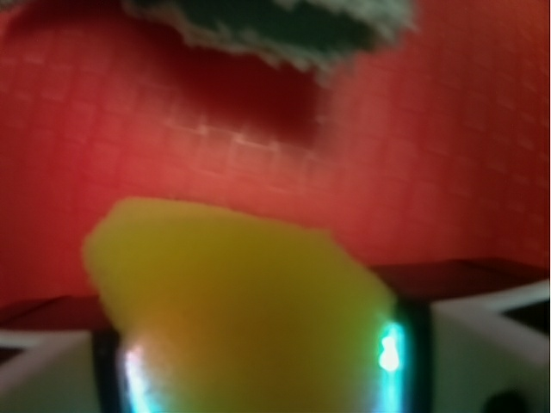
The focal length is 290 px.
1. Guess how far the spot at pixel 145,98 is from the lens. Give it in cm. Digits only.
6.7
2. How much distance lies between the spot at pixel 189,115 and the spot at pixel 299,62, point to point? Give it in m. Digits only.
0.029
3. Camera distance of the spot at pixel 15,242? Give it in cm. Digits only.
6.7
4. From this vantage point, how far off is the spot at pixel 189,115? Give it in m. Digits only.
0.067
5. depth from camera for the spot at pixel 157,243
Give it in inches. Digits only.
2.5
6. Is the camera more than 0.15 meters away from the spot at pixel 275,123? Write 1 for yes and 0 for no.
0
